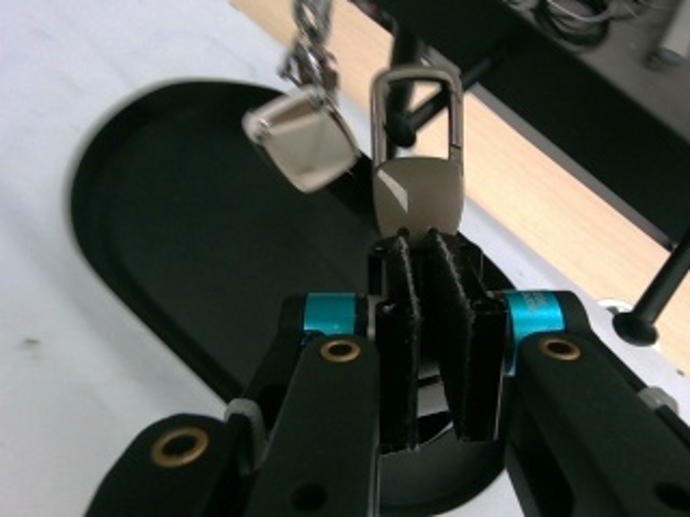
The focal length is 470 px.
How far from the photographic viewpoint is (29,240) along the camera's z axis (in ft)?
0.932

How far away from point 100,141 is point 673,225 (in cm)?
29.3

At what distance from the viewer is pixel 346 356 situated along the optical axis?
0.071 meters

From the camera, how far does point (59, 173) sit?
300mm

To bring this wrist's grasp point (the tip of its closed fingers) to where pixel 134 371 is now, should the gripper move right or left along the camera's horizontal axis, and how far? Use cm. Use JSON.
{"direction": "left", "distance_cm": 13.0}

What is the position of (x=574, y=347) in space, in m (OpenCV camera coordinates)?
(0.035, 0.014, 0.070)

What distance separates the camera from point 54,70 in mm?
325

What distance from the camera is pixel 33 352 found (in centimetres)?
26.3

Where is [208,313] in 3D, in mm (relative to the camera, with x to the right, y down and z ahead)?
(-78, 32, 275)

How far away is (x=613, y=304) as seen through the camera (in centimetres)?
31.5

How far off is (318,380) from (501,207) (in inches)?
11.71

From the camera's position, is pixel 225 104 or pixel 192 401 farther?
pixel 225 104

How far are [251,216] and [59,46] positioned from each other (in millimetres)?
187

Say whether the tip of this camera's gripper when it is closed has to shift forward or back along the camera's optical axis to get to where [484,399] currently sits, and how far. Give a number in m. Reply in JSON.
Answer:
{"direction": "back", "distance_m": 0.033}

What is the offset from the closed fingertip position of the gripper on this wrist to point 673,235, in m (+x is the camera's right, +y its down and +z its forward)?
(0.071, -0.012, 0.006)

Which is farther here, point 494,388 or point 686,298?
point 686,298

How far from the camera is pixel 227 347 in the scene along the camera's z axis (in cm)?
26.9

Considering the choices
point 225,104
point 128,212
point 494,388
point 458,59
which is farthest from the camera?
point 225,104

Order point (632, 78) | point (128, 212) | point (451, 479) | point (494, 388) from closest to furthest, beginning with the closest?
point (494, 388) → point (451, 479) → point (128, 212) → point (632, 78)

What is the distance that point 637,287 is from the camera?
1.048 ft

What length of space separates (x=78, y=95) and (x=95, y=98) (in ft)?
0.036

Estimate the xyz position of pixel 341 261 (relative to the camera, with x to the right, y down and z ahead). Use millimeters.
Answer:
(-2, 2, 290)

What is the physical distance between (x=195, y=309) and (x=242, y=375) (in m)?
0.048

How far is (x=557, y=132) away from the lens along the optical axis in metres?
0.123

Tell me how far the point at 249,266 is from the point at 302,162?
0.088 m

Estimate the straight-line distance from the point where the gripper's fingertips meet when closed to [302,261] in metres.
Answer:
0.181

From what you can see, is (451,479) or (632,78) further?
(632,78)
